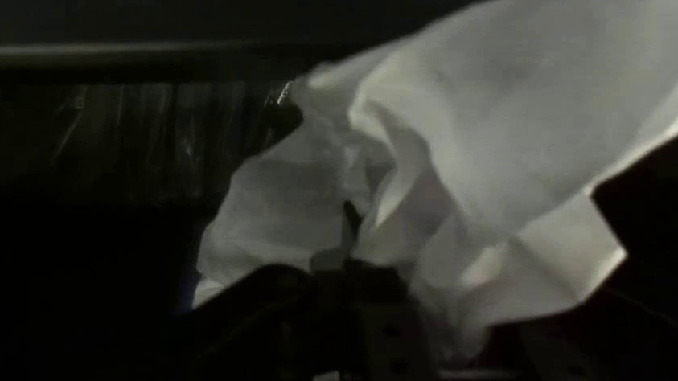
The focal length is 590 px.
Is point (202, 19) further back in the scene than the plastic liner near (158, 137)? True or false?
False

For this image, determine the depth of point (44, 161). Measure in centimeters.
It's roughly 35.3 cm from the lens.

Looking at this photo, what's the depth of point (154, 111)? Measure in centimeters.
It's roughly 45.6 cm from the lens.

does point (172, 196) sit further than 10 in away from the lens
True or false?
True

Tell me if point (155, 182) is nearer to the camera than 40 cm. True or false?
False

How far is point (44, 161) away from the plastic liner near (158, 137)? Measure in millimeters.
Somewhere around 119 mm.

